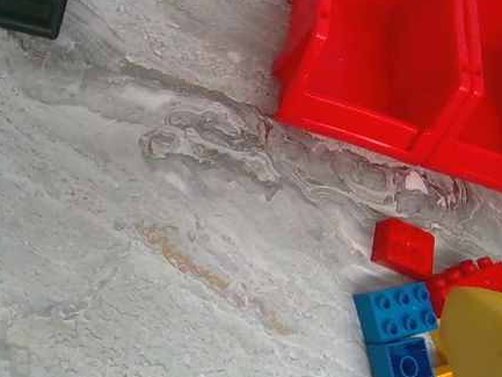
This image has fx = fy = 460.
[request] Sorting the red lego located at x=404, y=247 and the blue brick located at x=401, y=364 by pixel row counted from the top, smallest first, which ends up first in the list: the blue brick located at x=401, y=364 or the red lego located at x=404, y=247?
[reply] The red lego
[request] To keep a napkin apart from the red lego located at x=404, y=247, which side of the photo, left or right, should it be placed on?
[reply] Left
